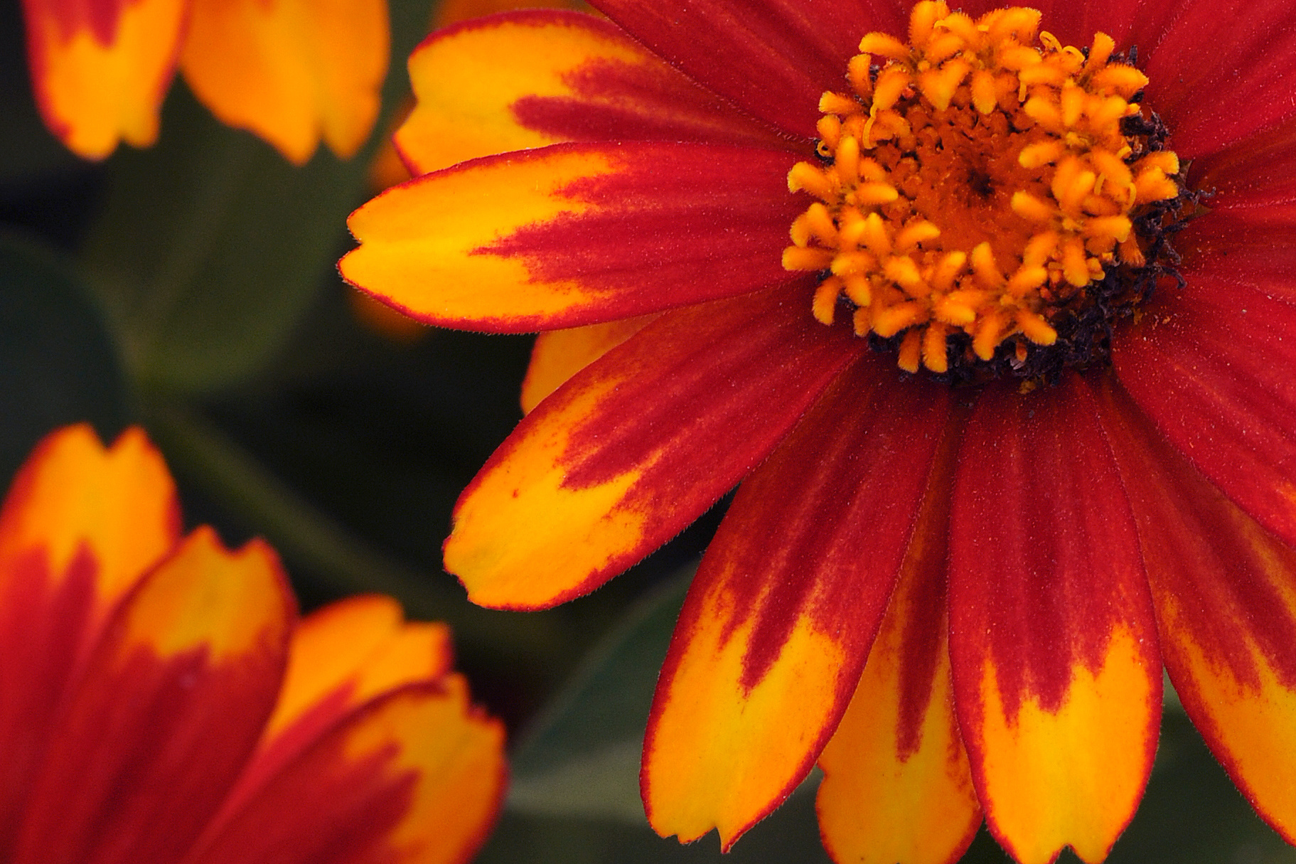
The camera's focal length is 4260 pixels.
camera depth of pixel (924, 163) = 16.8 cm
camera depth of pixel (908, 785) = 16.7 cm
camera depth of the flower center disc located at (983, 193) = 16.8 cm
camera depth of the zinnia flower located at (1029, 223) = 16.7 cm
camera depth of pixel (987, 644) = 15.9 cm
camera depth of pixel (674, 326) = 16.6 cm
